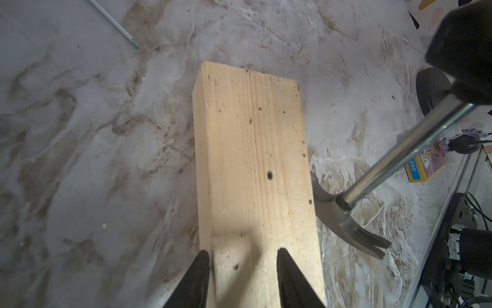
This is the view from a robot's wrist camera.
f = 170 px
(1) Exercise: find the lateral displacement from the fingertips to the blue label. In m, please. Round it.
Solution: Right 0.25 m
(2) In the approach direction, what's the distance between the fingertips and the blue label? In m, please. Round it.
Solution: About 0.16 m
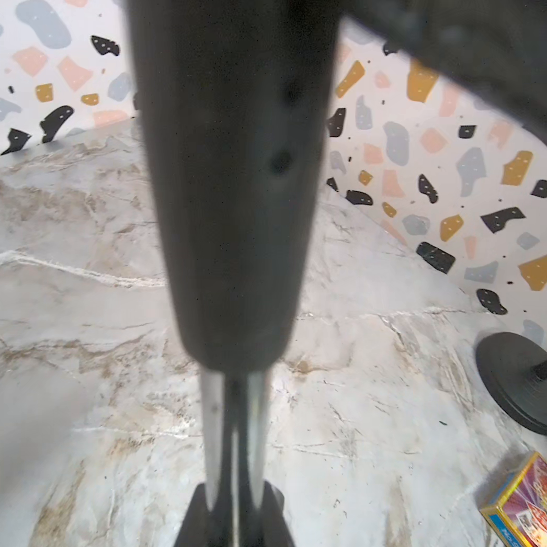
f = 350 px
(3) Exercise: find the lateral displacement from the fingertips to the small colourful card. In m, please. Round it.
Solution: Right 0.26 m
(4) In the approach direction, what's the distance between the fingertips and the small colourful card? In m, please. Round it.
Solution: About 0.13 m
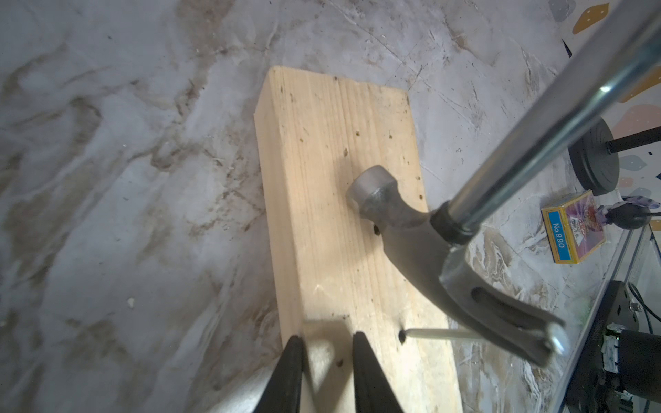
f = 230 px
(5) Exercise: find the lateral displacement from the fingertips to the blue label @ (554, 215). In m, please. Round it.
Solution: Right 0.25 m
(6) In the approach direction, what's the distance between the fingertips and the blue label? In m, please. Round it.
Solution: About 0.16 m
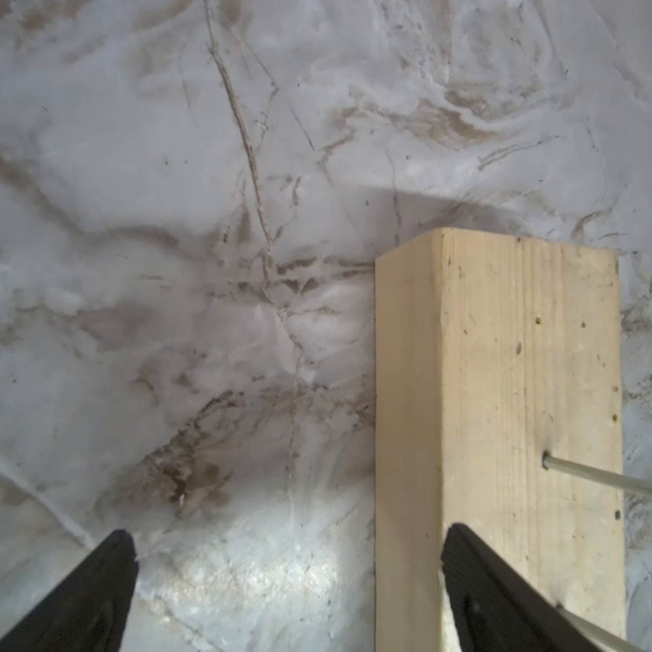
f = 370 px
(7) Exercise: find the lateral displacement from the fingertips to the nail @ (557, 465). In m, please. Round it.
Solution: Right 0.09 m
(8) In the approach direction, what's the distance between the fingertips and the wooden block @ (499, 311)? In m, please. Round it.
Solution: About 0.05 m
